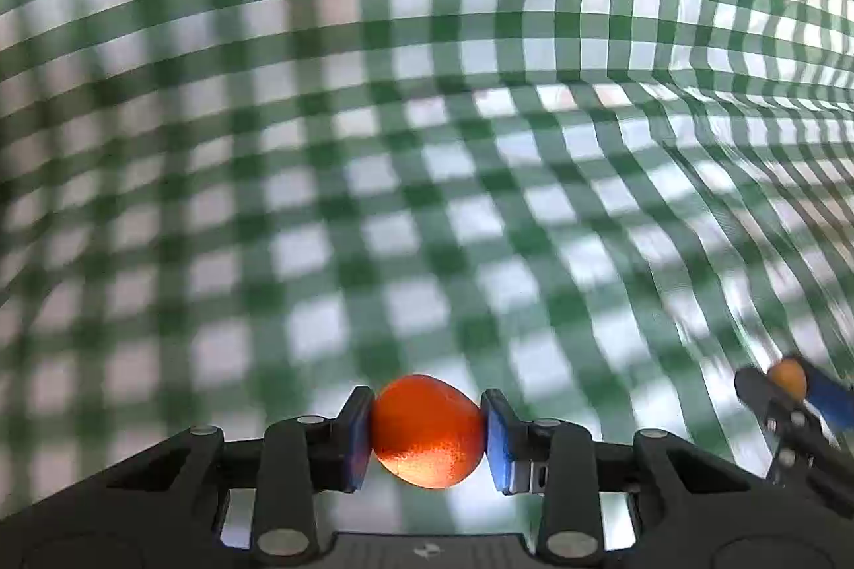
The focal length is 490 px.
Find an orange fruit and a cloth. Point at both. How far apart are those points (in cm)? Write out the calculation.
Orange fruit: at (428, 432), depth ≈ 12.5 cm
Cloth: at (556, 125), depth ≈ 39.2 cm
Offset across the image ≈ 20.1 cm
Depth offset = 39.2 − 12.5 = 26.7 cm
Distance = √(offset across the image² + depth offset²) = √(20.1² + 26.7²) = 33.4 cm
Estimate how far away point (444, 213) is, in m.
0.333
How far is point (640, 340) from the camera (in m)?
0.289
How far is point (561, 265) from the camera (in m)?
0.315
